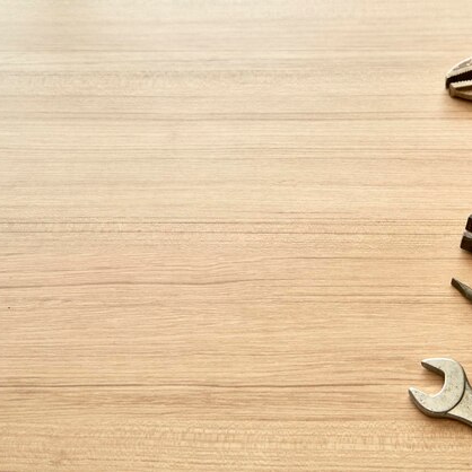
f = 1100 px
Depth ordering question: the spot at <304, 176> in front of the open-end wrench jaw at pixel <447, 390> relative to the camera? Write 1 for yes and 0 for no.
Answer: 0
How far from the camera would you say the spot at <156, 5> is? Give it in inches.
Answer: 40.0 inches.
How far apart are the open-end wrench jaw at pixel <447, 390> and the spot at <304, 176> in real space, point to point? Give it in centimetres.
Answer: 22.1 centimetres.
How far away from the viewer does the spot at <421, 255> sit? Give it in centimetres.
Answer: 77.1 centimetres.
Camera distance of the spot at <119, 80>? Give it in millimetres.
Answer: 932 millimetres.
